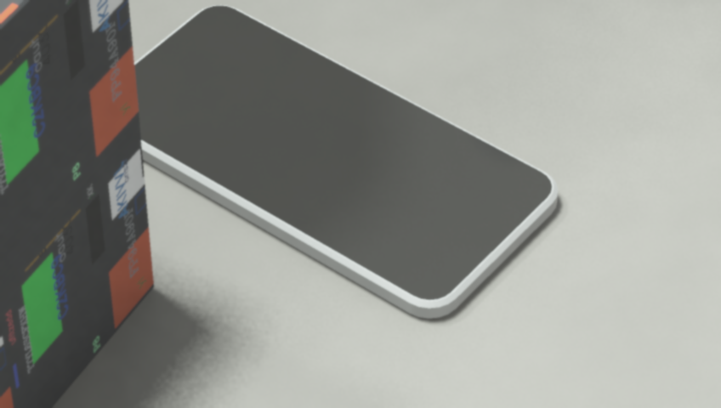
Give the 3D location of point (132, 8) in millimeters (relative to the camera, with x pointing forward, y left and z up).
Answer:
(907, 83, 71)

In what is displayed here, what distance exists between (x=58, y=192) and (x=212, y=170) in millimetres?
118

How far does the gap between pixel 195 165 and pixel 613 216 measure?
14.1 centimetres

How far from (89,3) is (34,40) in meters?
0.027

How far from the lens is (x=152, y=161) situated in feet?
2.780

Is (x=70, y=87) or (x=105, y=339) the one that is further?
(x=105, y=339)

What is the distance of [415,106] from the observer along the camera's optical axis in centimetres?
85.9

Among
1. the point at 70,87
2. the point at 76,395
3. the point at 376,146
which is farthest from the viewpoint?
the point at 376,146

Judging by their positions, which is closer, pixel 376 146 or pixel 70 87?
pixel 70 87

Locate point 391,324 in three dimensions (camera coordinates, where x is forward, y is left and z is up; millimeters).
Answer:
(800, -10, -39)

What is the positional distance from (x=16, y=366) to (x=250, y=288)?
9.8 cm

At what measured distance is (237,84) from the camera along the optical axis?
0.867 m

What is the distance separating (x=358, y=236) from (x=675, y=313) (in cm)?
10.6

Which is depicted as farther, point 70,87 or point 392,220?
point 392,220

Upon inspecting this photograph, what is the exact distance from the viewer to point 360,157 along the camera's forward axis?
842 millimetres

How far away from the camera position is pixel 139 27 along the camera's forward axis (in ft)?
2.953

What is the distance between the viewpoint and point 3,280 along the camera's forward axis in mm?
716

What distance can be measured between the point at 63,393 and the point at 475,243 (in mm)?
143

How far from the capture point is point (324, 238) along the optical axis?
0.815 meters

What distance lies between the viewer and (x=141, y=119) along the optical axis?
855 millimetres

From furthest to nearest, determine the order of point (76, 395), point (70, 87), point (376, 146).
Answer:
point (376, 146)
point (76, 395)
point (70, 87)

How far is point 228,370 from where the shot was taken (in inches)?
30.98

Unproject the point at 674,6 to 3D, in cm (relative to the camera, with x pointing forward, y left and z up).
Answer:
(90.8, -11.5, 7.2)
